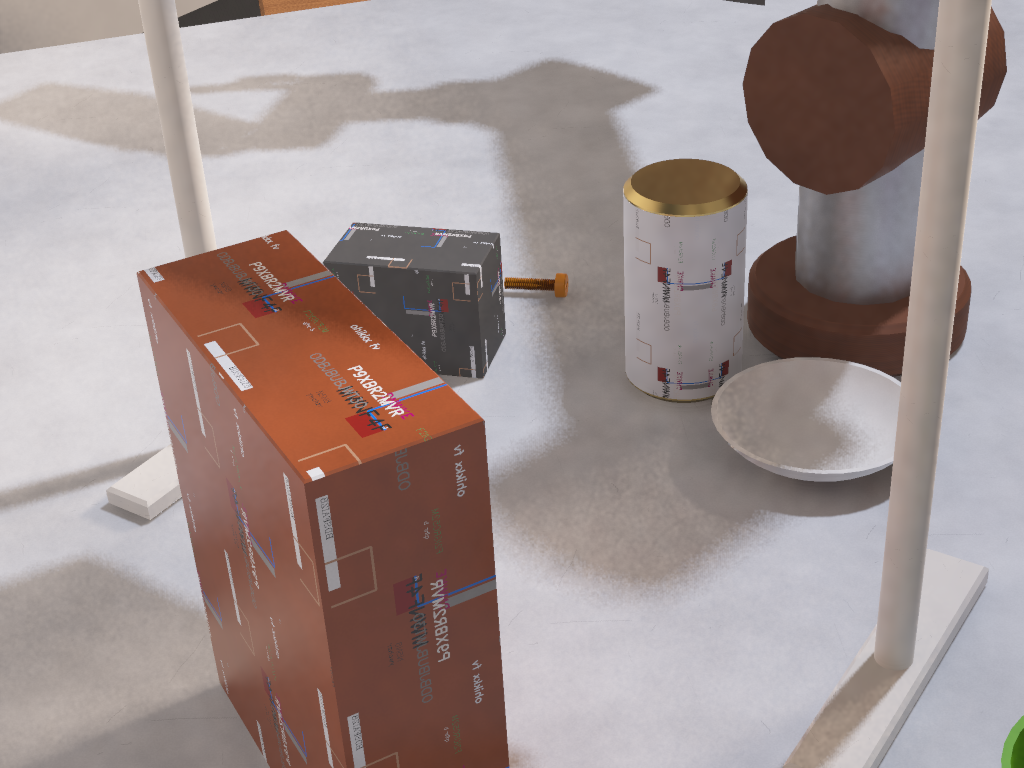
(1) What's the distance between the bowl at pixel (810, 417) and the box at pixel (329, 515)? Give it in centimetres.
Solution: About 42.8 cm
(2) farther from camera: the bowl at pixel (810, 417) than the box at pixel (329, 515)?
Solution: Yep
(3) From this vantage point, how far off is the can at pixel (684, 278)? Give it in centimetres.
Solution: About 81.4 cm
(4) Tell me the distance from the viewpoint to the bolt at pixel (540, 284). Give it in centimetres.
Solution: About 96.6 cm
